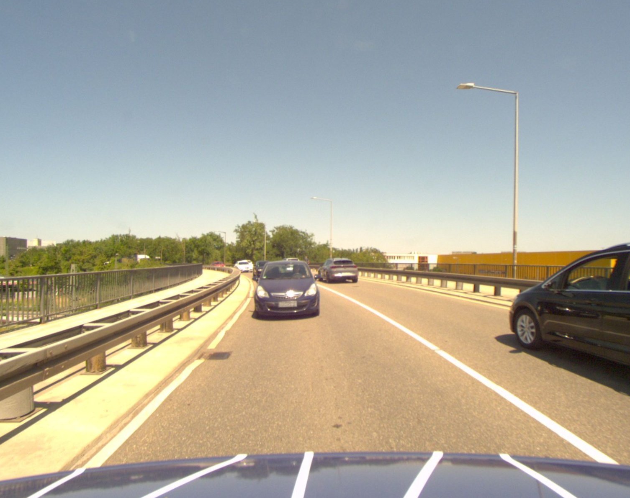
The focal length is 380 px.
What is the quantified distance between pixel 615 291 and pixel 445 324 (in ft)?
15.6

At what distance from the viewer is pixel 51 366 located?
3.37m

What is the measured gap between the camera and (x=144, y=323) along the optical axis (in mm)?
5883

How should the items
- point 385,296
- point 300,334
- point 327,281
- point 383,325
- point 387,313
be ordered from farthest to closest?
point 327,281 → point 385,296 → point 387,313 → point 383,325 → point 300,334

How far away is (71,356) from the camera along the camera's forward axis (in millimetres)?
3657

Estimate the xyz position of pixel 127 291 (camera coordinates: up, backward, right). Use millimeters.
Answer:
(-1355, -12109, -6009)

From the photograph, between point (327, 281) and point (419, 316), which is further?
point (327, 281)

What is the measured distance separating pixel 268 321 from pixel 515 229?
12.0 metres

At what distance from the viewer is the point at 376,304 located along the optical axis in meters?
13.2

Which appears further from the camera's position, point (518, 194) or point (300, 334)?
point (518, 194)

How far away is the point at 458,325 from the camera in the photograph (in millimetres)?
8823

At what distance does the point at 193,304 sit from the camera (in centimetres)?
823

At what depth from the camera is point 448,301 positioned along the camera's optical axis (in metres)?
13.5

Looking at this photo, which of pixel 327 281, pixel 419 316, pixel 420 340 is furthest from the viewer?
pixel 327 281

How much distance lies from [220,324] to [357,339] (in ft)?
11.4

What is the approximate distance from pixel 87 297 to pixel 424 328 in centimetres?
833

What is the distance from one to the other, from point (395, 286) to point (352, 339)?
41.7ft

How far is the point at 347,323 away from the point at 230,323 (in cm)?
297

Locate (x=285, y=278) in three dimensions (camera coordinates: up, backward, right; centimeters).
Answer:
(-95, -1237, -95)

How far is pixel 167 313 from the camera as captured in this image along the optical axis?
640cm

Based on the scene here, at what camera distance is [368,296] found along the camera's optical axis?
1573 centimetres

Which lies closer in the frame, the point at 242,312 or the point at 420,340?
the point at 420,340

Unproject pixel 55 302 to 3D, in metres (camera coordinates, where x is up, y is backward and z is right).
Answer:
(-1.17, -8.23, -5.68)
